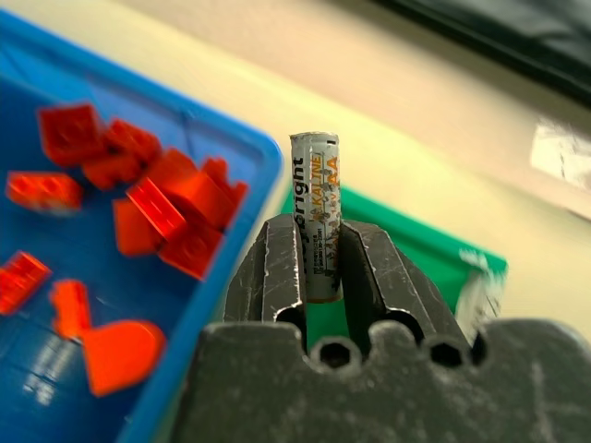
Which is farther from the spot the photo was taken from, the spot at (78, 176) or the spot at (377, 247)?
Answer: the spot at (78, 176)
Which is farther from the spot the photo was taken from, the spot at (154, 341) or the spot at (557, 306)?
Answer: the spot at (557, 306)
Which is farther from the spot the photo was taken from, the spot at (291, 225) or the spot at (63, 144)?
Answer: the spot at (63, 144)
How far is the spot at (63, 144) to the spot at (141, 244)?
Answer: 0.074 metres
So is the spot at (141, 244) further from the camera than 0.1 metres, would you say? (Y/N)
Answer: Y
